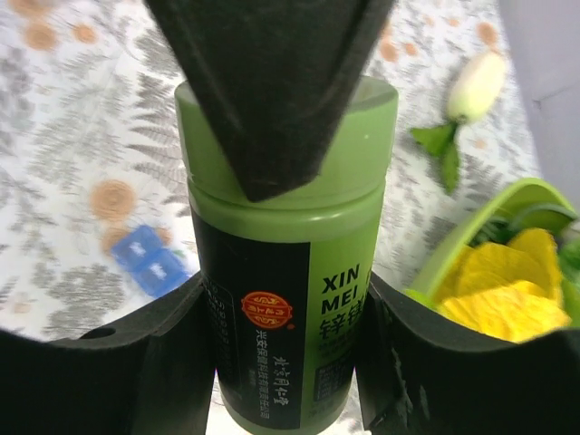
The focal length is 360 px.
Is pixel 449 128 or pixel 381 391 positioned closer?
pixel 381 391

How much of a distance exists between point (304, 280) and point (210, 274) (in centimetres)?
2.5

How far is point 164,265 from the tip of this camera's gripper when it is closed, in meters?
0.205

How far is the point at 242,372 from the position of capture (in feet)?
0.333

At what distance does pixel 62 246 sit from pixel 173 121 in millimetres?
159

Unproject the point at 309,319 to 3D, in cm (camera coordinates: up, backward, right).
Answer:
(-2.4, -8.8, 0.5)

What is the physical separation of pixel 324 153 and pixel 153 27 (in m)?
0.401

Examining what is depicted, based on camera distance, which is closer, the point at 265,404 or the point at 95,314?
the point at 265,404

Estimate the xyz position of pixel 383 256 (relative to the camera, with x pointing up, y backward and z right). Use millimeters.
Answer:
(-42, -421, 110)

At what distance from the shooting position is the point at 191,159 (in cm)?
7.7

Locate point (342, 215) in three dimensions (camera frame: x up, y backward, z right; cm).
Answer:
(0.1, -7.5, 1.1)

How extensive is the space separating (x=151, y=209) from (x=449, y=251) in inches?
11.89

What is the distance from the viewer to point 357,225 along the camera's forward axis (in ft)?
0.260

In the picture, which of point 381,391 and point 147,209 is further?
point 147,209

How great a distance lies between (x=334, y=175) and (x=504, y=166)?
0.542m

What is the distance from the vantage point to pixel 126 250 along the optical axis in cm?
31.2

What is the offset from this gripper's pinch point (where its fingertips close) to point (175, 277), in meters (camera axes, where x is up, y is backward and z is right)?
(-0.032, -0.172, -0.103)

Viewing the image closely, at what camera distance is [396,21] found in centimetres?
49.7

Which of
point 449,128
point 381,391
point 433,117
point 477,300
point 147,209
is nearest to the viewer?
point 381,391

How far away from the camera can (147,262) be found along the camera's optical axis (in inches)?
12.42

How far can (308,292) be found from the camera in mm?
83

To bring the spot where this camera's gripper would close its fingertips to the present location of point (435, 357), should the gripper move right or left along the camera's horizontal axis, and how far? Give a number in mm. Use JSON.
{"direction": "right", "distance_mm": 26}

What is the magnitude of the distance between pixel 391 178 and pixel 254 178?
0.406m

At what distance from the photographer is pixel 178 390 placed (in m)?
0.085

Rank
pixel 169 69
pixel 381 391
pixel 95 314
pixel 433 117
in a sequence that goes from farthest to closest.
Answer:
pixel 433 117 > pixel 169 69 > pixel 95 314 > pixel 381 391

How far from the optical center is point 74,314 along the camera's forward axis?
310mm

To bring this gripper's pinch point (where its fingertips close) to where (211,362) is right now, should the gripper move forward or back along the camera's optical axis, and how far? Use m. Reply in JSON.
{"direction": "back", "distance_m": 0.032}
